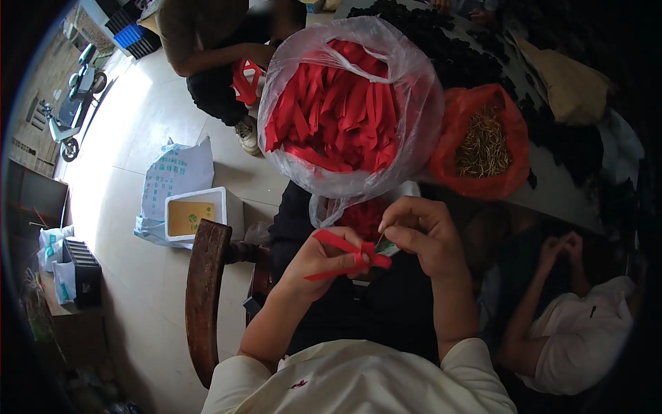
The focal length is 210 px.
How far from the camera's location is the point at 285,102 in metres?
0.313

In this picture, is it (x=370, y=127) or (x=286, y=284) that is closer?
(x=286, y=284)

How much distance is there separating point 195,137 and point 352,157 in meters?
1.116

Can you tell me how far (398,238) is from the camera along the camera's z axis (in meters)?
0.194

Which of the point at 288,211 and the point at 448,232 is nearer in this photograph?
the point at 448,232

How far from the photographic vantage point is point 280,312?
0.247 metres

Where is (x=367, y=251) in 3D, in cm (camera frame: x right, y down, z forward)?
(3.8, 4.5, 21.3)

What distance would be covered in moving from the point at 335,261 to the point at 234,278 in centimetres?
89.9

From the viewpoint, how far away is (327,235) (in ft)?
0.791

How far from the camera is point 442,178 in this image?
11.67 inches

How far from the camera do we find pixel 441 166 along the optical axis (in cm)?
29.1

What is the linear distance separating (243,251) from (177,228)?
1.429 ft

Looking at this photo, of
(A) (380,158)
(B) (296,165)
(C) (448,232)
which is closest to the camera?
(C) (448,232)

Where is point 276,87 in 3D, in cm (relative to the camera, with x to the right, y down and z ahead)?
(-10.2, -22.4, 34.3)

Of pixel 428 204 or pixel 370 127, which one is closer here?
pixel 428 204

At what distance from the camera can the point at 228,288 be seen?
0.857 meters

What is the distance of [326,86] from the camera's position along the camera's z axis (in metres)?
0.314

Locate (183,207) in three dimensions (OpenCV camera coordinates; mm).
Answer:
(-643, 0, 760)

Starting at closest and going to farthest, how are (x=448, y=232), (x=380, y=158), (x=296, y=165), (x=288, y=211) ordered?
1. (x=448, y=232)
2. (x=380, y=158)
3. (x=296, y=165)
4. (x=288, y=211)

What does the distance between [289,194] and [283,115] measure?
0.318m

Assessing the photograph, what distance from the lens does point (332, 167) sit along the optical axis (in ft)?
1.117

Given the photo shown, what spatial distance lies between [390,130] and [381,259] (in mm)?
188

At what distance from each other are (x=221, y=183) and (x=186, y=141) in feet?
1.424
